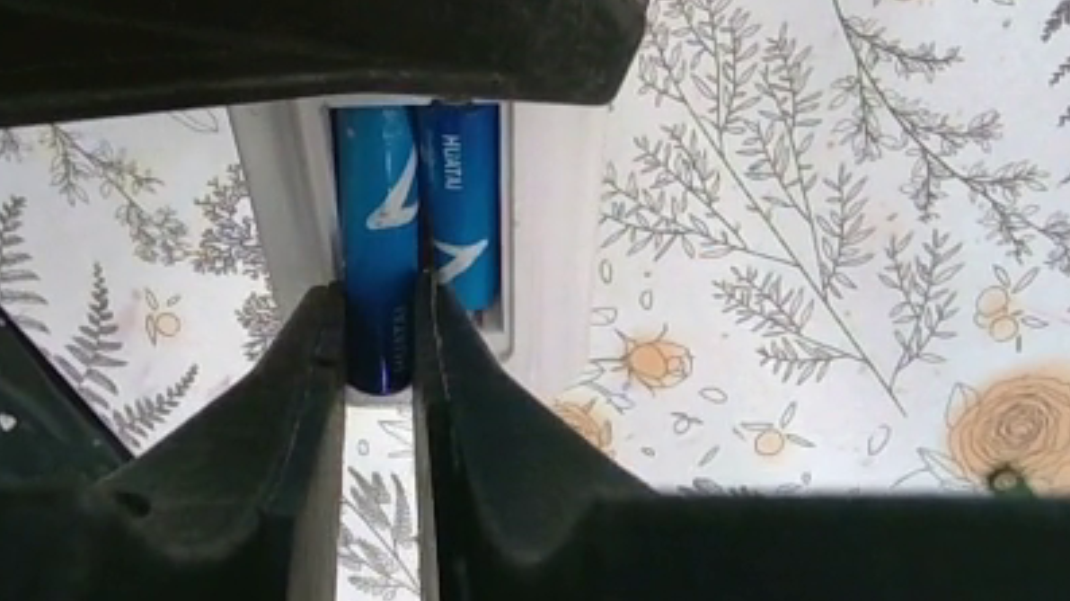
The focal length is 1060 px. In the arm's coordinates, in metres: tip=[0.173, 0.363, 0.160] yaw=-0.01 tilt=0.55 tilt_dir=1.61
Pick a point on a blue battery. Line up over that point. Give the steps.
Blue battery: at (370, 133)
Spot straight below the gripper: (381, 306)
Error right in the image: about -0.001 m
Error up in the image: about 0.029 m
Image right, in the arm's axes = (cos(yaw), sin(yaw)) = (cos(-0.01), sin(-0.01)) = (1.000, -0.010)
Image up, in the arm's axes = (-sin(yaw), cos(yaw)) = (0.010, 1.000)
Move = error right * image right + error up * image up = -0.001 * (1.000, -0.010) + 0.029 * (0.010, 1.000) = (-0.001, 0.029) m
Target = tip + move = (0.173, 0.363) + (-0.001, 0.029) = (0.172, 0.392) m
Distance to move = sqrt((-0.001)^2 + 0.029^2) = 0.029 m
Already lined up (within 0.02 m)? 0.029 >= 0.02, so no
